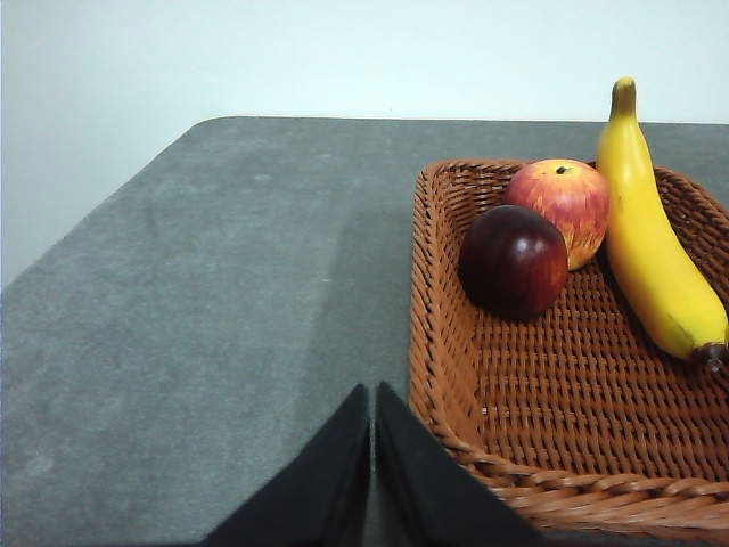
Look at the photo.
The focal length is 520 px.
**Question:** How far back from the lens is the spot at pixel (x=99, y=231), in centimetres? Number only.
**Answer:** 42.7

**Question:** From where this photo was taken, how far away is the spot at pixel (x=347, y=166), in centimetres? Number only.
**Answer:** 55.8

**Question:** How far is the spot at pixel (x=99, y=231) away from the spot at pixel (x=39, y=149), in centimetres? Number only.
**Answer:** 43.2

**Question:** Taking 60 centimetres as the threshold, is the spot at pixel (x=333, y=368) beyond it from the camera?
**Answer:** no

